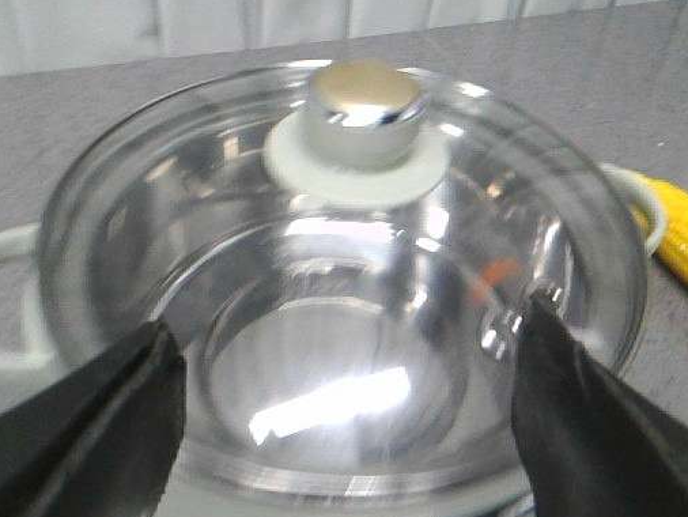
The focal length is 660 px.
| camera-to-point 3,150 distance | 51.4cm |
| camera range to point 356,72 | 24.4cm |
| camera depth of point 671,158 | 56.2cm |
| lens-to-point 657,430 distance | 8.2cm |
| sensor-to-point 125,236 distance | 29.1cm |
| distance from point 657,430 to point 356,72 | 18.8cm |
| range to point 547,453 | 10.3cm |
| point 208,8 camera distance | 61.4cm |
